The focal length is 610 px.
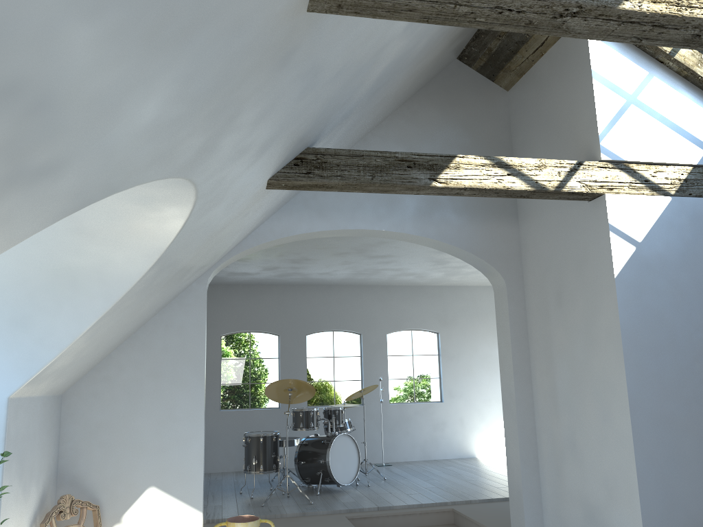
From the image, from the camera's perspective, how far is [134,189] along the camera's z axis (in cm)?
278

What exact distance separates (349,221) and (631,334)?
7.67 feet

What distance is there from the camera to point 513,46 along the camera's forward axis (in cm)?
520

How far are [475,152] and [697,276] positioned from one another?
6.97ft

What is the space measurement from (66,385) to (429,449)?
7101mm

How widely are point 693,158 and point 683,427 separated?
6.35ft

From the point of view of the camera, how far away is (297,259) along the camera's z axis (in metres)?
8.05

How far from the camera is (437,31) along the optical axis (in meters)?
4.04

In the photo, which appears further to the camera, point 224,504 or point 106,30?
point 224,504

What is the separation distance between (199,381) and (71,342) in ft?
4.61

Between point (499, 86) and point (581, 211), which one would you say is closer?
point (581, 211)

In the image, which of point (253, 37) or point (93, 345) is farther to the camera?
point (93, 345)

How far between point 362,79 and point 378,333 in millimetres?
7198

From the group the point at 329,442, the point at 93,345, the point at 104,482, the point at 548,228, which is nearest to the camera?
the point at 93,345

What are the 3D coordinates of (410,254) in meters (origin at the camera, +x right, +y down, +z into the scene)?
(0.77, -0.12, 7.95)

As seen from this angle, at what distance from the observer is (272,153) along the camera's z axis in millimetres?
3330

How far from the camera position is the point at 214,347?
975 cm

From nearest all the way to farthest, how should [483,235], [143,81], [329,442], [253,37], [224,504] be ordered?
[143,81], [253,37], [483,235], [224,504], [329,442]

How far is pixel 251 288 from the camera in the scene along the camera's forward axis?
10.1 meters

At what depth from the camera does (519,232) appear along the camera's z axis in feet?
18.0

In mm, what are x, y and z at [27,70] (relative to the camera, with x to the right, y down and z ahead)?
(-658, -392, 1236)

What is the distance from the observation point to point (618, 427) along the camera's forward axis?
13.5 ft

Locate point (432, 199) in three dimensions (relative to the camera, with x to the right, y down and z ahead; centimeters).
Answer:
(71, -57, 538)
